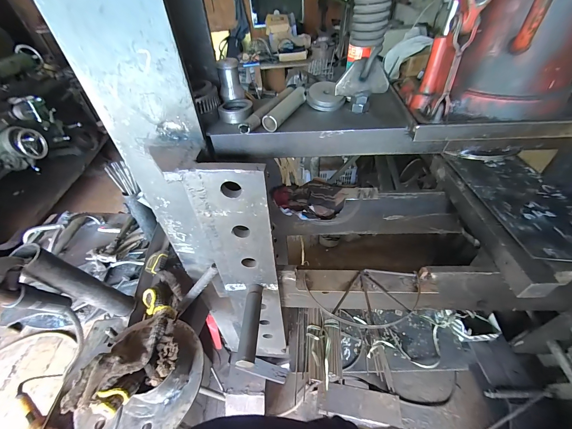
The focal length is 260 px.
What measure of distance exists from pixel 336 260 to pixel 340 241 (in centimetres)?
12.7

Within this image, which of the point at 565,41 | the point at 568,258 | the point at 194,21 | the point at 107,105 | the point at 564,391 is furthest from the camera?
the point at 564,391

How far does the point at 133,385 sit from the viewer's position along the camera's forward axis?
0.442 meters

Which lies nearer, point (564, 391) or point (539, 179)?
point (539, 179)

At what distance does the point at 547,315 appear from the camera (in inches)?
28.61

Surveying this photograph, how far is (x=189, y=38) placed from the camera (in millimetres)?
449

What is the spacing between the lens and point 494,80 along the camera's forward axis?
0.349m

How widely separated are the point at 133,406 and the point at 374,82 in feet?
2.410

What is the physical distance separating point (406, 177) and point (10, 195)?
2.933m

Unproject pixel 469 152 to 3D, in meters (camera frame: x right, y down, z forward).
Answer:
(0.295, -0.099, 0.418)

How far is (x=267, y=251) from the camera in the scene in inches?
19.42

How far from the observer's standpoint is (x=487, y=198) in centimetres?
58.0

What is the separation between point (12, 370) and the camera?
139.1 cm

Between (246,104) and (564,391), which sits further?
(564,391)

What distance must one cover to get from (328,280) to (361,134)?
0.295 meters

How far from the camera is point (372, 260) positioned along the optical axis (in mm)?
1715

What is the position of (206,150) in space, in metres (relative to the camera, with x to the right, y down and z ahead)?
(-0.129, -0.104, 0.423)

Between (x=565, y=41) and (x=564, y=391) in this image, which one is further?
(x=564, y=391)

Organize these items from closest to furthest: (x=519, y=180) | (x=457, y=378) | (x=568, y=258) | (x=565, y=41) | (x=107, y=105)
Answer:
(x=565, y=41) → (x=107, y=105) → (x=568, y=258) → (x=519, y=180) → (x=457, y=378)

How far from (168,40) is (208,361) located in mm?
1362

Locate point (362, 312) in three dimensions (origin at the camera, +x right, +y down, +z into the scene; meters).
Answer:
(0.308, 0.390, 1.039)

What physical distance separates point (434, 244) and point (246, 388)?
127.2cm

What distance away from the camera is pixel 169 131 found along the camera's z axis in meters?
0.412
